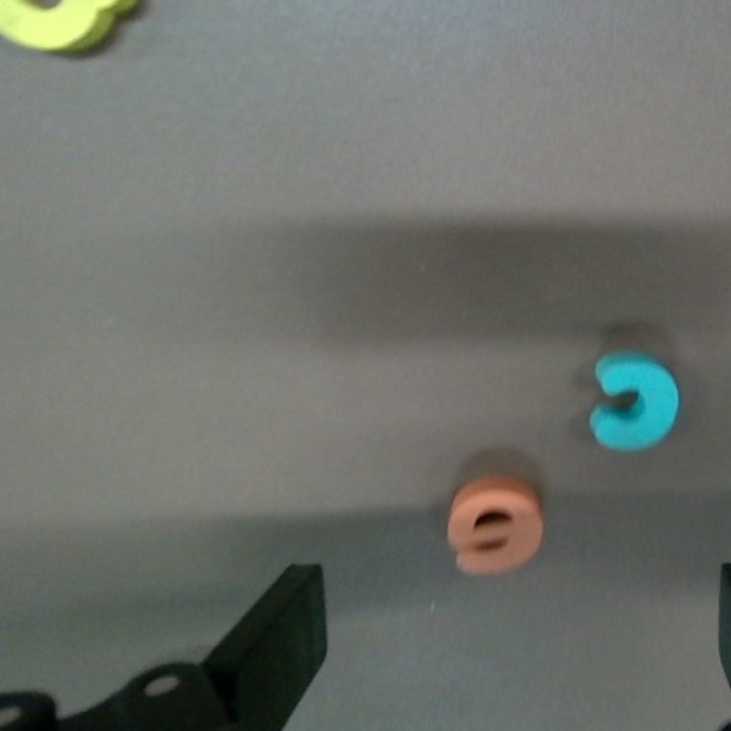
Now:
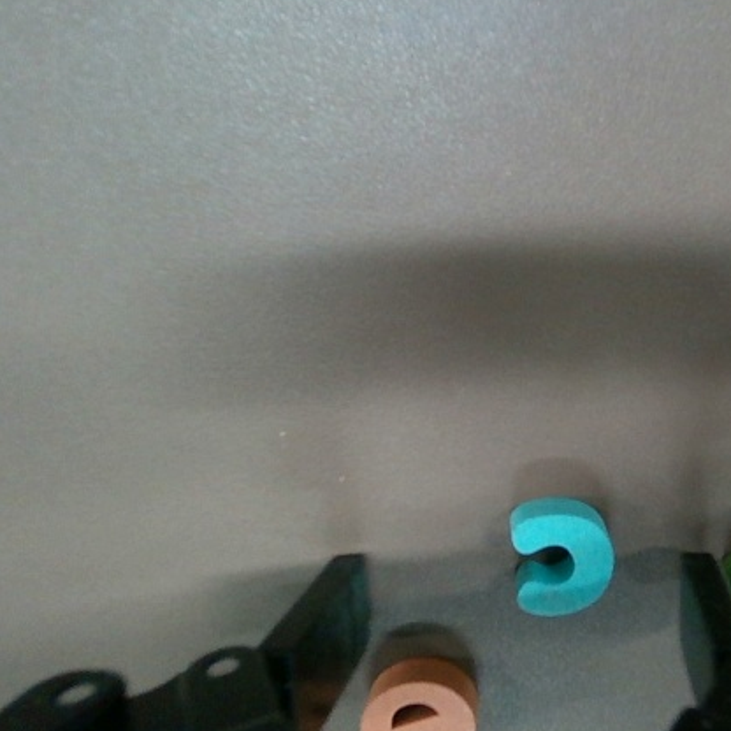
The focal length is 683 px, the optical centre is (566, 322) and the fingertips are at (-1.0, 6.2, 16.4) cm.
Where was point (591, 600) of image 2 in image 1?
[655, 439]
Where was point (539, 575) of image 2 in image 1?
[614, 413]
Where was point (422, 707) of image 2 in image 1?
[500, 513]
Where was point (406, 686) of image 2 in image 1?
[488, 493]
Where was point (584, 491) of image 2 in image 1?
[659, 347]
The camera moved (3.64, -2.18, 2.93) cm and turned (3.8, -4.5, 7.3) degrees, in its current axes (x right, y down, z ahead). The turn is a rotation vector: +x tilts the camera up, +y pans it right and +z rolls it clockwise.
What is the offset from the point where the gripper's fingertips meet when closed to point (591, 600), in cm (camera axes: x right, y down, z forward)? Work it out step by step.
In image 1: (655, 439)
Lens distortion: small
Corrected for the turn = (655, 439) rotated by (-3.8, 4.5, -7.3) degrees = (729, 472)
Parallax in x = 729 − 591 = 138 px
Pixels from centre = 729 − 566 = 163 px
Depth = (focal length × move right − pixels from centre × move ahead) / parallax = (683 × 3.64 − 163 × 2.93) / 138 = (2486.12 − 477.59) / 138 = 2008.53 / 138 = 14.6 cm
Right of the camera = (x − centre x) × depth / focal length = (591 − 566) × 14.6 / 683 = 0.5 cm
Down from the camera = (y − centre y) × depth / focal length = (600 − 322) × 14.6 / 683 = 5.9 cm
From the fingertips = (right, down, depth) − fingertips = (0.5, 5.9, 14.6) − (-1.0, 6.2, 16.4) = (1.5, -0.3, -1.8) cm
Would the fingertips close on that exact spot? yes
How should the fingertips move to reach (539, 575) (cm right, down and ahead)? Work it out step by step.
In image 1: (614, 413)
Lens distortion: small
Corrected for the turn = (614, 413) rotated by (-3.8, 4.5, -7.3) degrees = (683, 450)
Parallax in x = 683 − 539 = 144 px
Pixels from centre = 683 − 566 = 117 px
Depth = (focal length × move right − pixels from centre × move ahead) / parallax = (683 × 3.64 − 117 × 2.93) / 144 = (2486.12 − 342.81) / 144 = 2143.31 / 144 = 14.9 cm
Right of the camera = (x − centre x) × depth / focal length = (539 − 566) × 14.9 / 683 = -0.6 cm
Down from the camera = (y − centre y) × depth / focal length = (575 − 322) × 14.9 / 683 = 5.5 cm
From the fingertips = (right, down, depth) − fingertips = (-0.6, 5.5, 14.9) − (-1.0, 6.2, 16.4) = (0.4, -0.7, -1.5) cm
Would the fingertips close on that exact spot? yes
